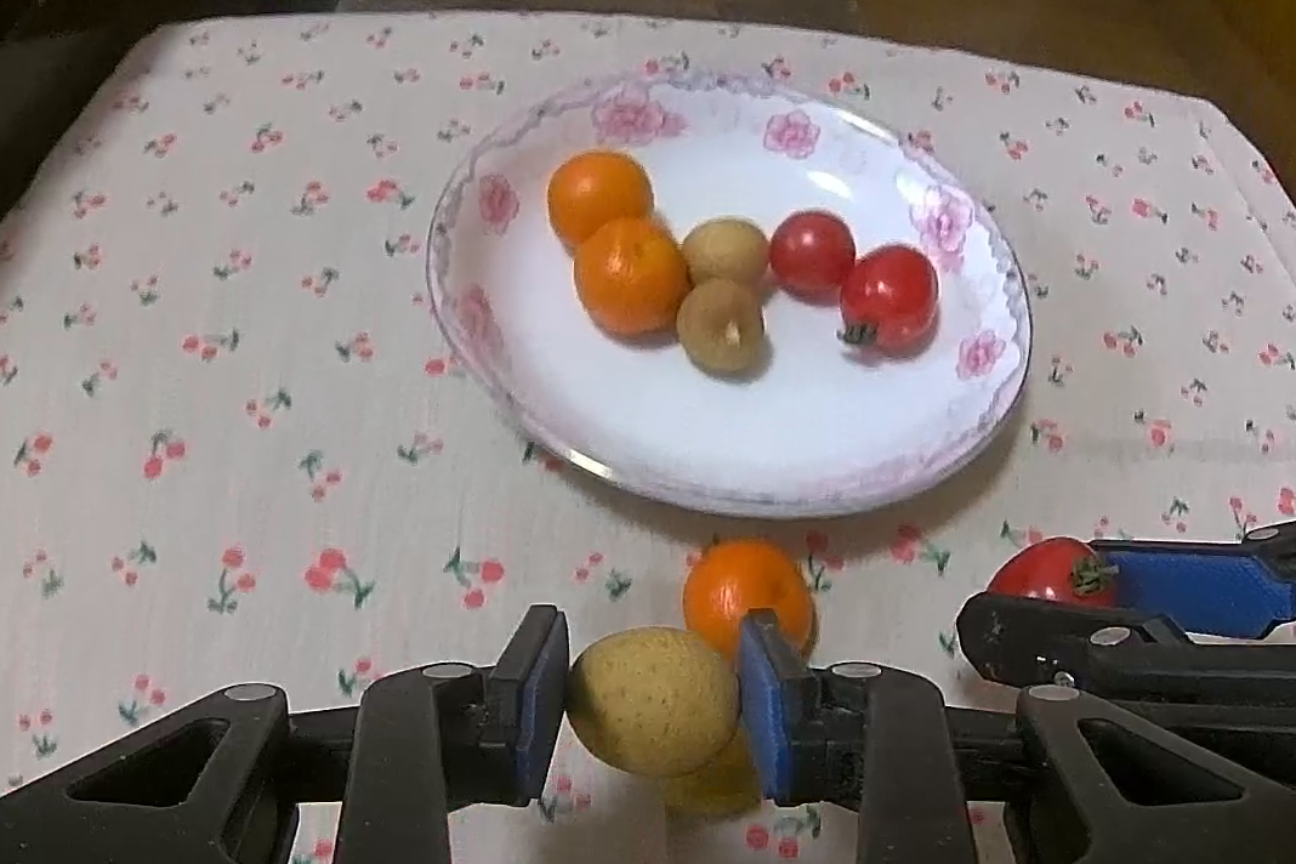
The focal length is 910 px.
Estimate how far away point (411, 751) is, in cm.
8.6
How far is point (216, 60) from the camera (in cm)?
35.8
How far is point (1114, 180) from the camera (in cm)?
36.9
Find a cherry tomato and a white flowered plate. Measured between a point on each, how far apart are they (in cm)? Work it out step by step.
Cherry tomato: at (816, 250), depth ≈ 28.0 cm
White flowered plate: at (835, 431), depth ≈ 26.6 cm
Gap in the image plane ≈ 5.7 cm
Depth gap = 28.0 - 26.6 = 1.4 cm
Distance = √(gap in the image plane² + depth gap²) = √(5.7² + 1.4²) = 5.9 cm
